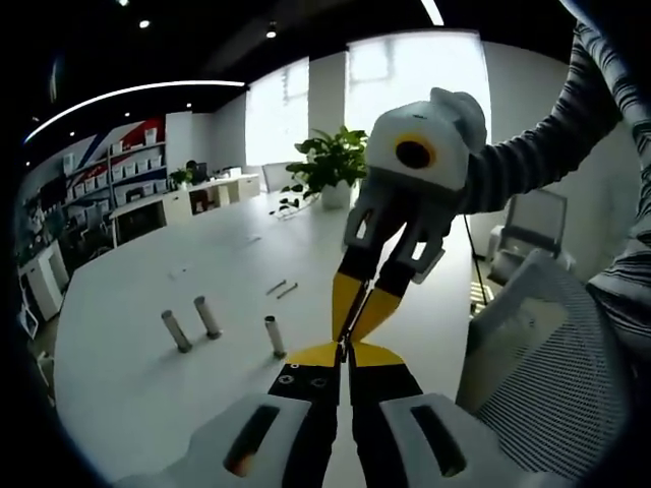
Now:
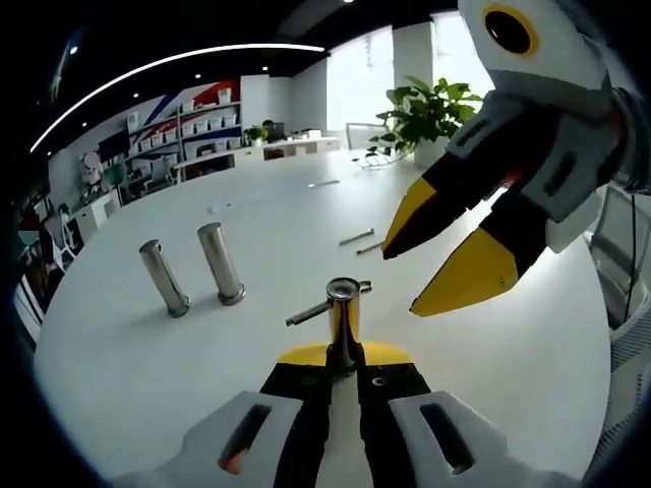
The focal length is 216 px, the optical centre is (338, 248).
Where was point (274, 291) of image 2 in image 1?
[237, 326]
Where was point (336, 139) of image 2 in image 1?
[255, 176]
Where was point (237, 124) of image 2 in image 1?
[162, 165]
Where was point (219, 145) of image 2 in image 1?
[146, 189]
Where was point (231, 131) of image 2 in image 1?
[157, 173]
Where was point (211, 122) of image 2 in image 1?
[138, 164]
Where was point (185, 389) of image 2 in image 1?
[208, 383]
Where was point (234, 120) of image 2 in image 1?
[159, 161]
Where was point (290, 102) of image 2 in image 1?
[211, 139]
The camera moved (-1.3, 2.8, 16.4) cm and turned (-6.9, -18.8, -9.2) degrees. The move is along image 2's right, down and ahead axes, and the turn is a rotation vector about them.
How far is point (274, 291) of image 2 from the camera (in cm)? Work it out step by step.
In image 1: (237, 326)
Lens distortion: too large to triangulate
Depth ≈ 17.4 cm
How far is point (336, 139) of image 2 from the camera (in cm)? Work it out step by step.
In image 1: (255, 176)
Lens distortion: too large to triangulate
Depth ≈ 305.9 cm
